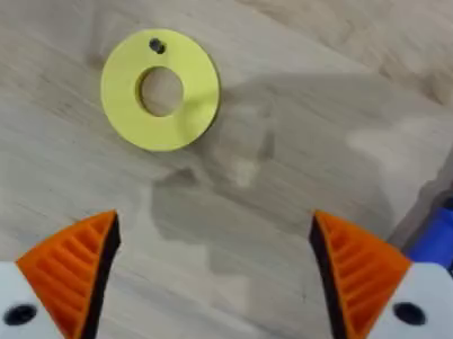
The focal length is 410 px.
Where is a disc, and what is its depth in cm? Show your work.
Location: (161, 90)
Endpoints: (160, 29), (160, 150)
Apparent size = 150 - 29 = 121 px
True size: about 8.7 cm
Distance from the camera = focal length * true size / apparent size = 410 * 8.7 / 121 = 29.5 cm
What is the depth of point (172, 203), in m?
0.34
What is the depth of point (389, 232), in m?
0.34
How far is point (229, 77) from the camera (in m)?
0.32
